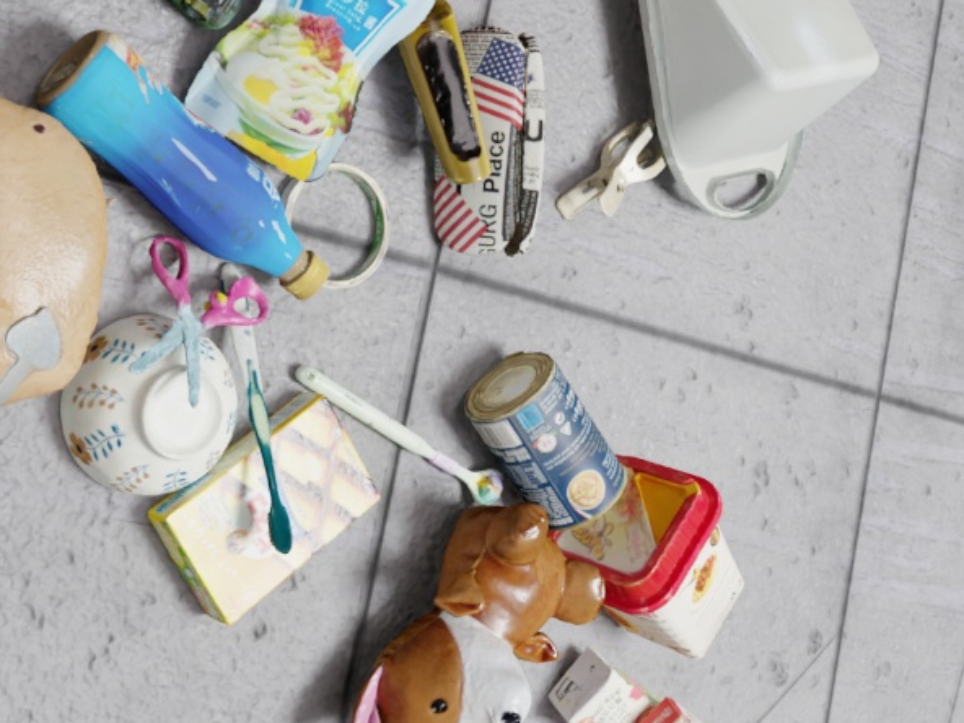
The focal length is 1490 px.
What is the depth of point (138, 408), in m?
0.89
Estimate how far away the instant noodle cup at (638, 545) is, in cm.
111.5
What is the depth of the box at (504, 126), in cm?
106.5
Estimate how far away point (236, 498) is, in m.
0.96
